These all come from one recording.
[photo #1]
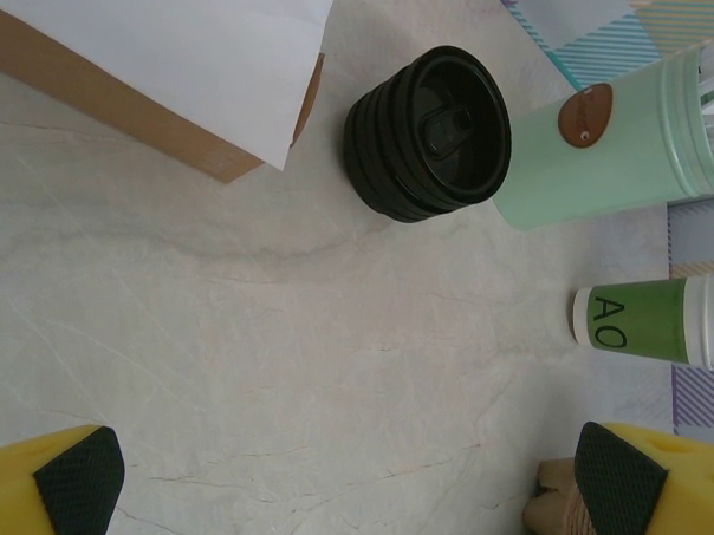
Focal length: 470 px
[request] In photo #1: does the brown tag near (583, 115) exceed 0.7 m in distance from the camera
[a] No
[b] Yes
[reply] [a] No
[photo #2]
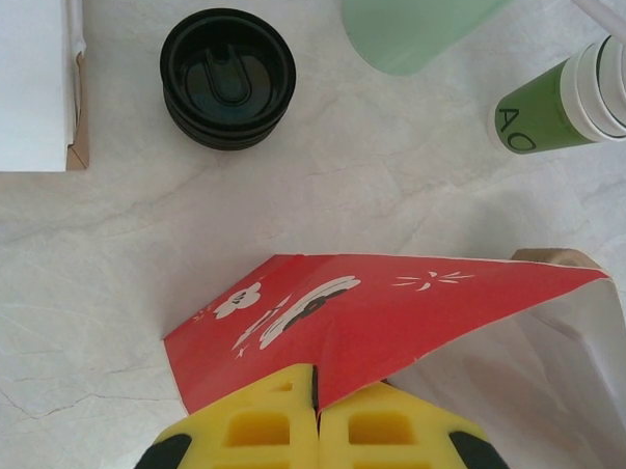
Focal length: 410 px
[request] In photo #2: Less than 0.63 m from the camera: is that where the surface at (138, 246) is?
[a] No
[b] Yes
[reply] [b] Yes
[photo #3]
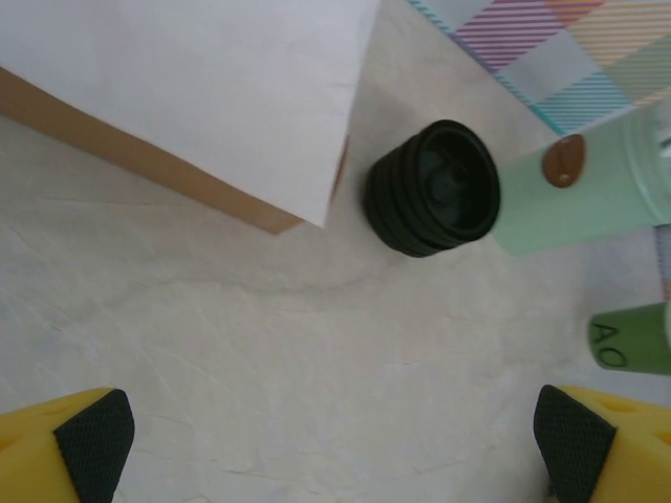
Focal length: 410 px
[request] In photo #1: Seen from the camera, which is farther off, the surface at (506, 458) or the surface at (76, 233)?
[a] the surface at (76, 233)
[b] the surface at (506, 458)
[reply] [b] the surface at (506, 458)
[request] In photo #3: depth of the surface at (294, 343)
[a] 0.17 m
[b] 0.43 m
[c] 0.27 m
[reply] [c] 0.27 m
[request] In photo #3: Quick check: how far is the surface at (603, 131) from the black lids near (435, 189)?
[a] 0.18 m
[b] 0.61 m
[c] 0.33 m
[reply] [a] 0.18 m
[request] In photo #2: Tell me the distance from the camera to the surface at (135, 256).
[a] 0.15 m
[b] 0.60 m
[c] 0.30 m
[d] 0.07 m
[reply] [c] 0.30 m
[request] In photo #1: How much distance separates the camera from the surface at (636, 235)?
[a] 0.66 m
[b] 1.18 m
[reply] [a] 0.66 m
